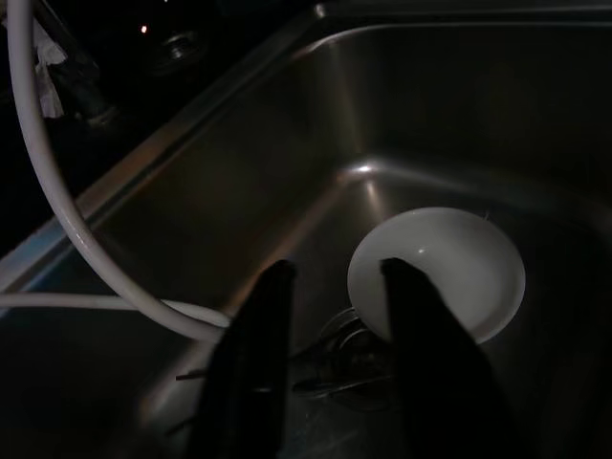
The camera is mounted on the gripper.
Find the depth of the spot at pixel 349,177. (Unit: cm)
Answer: 49.6 centimetres
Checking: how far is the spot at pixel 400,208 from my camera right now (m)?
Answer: 0.465 metres
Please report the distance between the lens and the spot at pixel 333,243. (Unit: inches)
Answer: 18.2 inches
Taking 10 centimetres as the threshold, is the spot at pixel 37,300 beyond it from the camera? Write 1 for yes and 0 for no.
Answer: 1
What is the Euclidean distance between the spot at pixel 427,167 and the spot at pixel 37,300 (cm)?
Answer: 40.5 centimetres
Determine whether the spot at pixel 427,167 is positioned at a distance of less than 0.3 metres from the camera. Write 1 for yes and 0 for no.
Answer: 0
